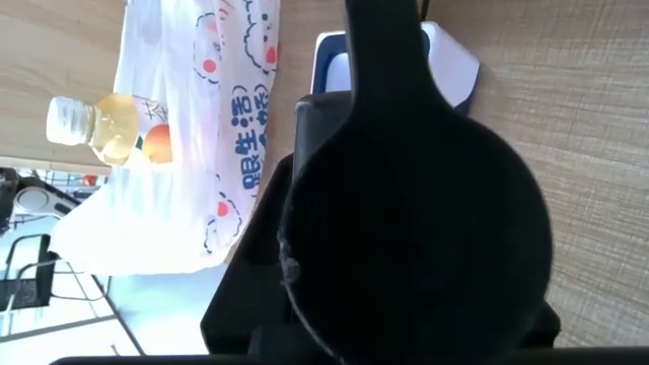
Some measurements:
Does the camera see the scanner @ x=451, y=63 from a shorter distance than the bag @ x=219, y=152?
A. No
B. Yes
B. Yes
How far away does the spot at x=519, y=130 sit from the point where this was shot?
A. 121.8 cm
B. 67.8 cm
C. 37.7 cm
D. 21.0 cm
D. 21.0 cm
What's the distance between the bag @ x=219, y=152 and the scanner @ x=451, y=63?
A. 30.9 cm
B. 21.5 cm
B. 21.5 cm
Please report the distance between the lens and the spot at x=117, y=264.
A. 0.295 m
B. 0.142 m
A. 0.295 m
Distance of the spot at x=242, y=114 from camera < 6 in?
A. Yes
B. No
B. No
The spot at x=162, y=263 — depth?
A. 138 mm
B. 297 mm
B. 297 mm
